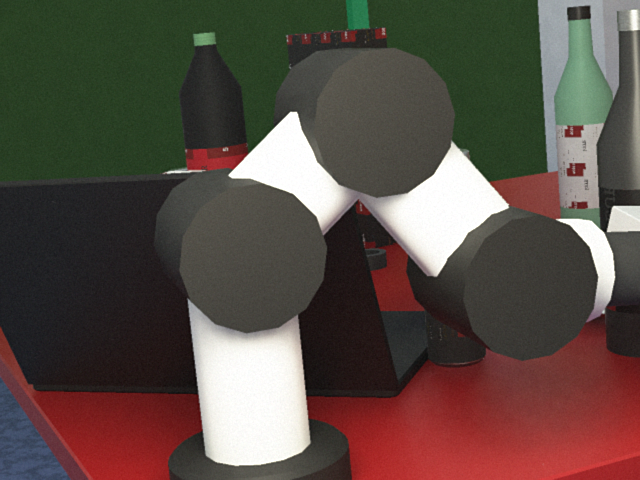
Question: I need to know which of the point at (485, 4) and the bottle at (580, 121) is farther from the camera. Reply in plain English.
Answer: My answer is the point at (485, 4).

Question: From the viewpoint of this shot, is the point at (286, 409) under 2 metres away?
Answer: yes

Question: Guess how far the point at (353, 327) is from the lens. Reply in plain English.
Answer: Maybe 0.978 metres.

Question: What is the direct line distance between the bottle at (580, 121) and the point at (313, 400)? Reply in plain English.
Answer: Somewhere around 0.697 metres.

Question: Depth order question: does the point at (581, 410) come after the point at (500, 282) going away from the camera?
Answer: yes

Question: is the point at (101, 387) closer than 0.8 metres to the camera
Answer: no

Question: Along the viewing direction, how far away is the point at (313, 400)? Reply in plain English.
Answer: 1.028 metres from the camera.

